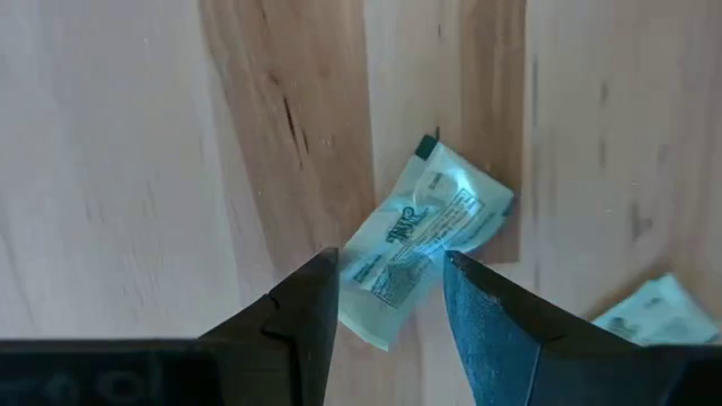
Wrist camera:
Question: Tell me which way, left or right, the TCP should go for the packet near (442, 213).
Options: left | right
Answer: right

